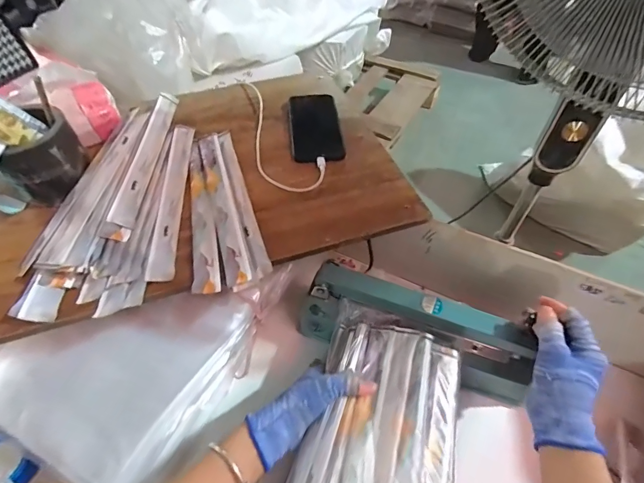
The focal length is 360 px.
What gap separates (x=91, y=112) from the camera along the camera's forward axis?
52.8 cm

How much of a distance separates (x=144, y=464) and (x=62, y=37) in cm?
106.1

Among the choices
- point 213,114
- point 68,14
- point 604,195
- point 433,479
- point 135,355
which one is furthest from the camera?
point 604,195

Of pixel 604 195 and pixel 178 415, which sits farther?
pixel 604 195

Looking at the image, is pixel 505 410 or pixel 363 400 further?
pixel 505 410

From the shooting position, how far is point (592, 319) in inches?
24.04

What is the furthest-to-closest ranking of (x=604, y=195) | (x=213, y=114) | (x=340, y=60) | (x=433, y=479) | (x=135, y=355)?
(x=340, y=60), (x=604, y=195), (x=213, y=114), (x=135, y=355), (x=433, y=479)

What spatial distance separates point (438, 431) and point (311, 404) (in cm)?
12.7

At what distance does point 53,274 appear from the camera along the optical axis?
1.262ft

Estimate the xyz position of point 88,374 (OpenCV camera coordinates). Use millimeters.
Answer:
(-262, 149, 404)

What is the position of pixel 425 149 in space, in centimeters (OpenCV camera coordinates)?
(49.1, -43.6, 170.7)

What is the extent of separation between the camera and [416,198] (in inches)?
18.85

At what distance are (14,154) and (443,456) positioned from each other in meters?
0.563

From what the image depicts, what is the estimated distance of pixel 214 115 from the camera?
622 mm

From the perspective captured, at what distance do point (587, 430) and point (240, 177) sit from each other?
0.467 meters

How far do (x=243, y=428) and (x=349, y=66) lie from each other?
5.502 feet

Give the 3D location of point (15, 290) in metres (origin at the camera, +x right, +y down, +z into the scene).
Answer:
(-0.338, 0.054, 0.397)

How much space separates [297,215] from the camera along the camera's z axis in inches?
18.10

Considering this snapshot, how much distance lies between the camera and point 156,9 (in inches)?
37.86

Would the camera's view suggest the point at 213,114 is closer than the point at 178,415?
No

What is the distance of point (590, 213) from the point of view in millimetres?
1168

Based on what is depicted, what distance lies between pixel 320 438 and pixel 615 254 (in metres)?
1.306

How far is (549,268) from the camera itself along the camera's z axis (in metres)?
0.440
